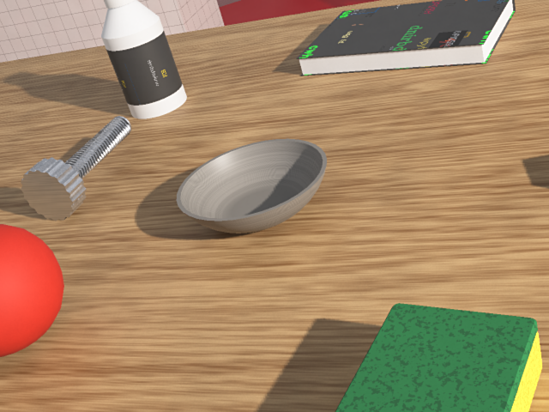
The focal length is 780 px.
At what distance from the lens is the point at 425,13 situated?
30.37 inches

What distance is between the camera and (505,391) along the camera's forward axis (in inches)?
12.60

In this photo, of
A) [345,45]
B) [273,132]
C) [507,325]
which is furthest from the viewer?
[345,45]

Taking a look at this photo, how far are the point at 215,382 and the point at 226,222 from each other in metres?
0.12

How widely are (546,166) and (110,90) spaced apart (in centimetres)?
53.3

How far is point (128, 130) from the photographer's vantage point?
0.71 metres

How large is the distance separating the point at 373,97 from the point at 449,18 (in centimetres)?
13.2

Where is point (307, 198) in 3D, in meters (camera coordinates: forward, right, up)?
(0.518, 0.022, 0.005)

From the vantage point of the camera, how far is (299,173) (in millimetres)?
572

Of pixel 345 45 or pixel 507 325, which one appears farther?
pixel 345 45

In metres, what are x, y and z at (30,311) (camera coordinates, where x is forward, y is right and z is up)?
(0.460, -0.143, -0.062)

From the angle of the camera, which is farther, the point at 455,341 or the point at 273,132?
the point at 273,132

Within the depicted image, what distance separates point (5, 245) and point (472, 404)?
284 millimetres

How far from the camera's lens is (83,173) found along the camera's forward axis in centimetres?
65.2

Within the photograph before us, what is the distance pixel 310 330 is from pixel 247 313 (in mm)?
47

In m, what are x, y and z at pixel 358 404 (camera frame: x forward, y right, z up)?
(0.336, 0.036, -0.085)

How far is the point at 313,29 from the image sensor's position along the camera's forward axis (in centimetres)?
88.1

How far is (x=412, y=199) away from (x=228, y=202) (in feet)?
0.45

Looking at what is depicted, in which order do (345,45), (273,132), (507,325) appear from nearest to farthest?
(507,325) < (273,132) < (345,45)

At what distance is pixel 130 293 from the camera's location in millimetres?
514

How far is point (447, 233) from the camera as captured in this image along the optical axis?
1.566ft

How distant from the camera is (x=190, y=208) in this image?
549mm

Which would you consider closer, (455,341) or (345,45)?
(455,341)
